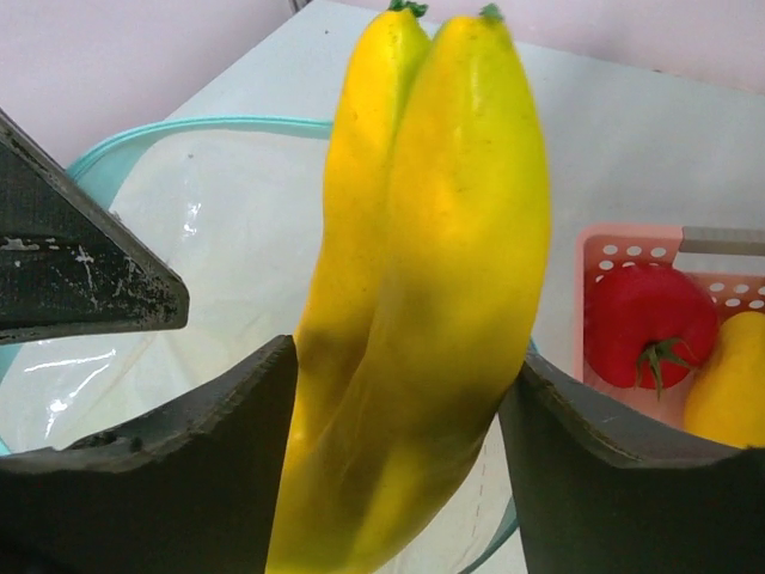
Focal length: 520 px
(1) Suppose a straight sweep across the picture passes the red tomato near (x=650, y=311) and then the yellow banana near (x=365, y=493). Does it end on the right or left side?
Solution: left
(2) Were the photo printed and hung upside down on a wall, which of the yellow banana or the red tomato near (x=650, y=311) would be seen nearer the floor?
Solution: the red tomato
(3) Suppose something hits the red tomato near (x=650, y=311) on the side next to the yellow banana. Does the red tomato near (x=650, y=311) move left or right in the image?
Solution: right
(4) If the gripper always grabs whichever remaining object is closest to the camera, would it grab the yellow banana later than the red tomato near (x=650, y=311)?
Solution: no
